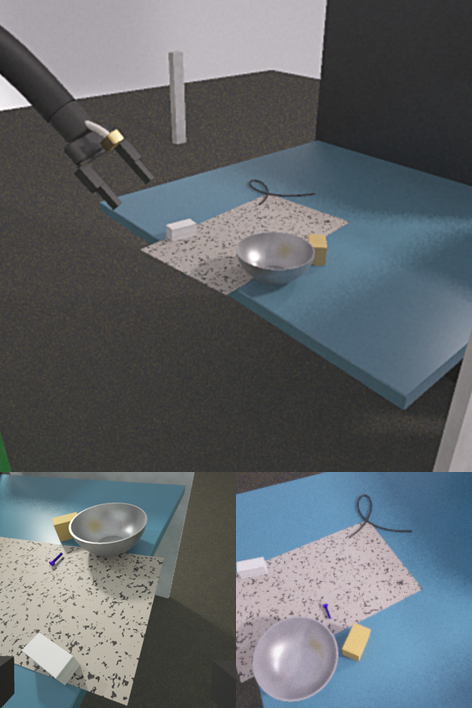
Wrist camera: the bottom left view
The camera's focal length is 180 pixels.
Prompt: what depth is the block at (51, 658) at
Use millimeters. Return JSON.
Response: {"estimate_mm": 205}

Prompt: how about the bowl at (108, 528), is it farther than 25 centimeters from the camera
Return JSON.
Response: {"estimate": true}

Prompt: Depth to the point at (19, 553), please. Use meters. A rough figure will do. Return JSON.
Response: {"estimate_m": 0.40}

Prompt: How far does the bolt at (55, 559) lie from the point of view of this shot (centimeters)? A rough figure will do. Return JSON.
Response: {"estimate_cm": 36}

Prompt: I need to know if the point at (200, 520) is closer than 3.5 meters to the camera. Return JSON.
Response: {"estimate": true}

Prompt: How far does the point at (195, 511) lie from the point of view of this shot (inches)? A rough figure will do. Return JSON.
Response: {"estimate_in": 69}

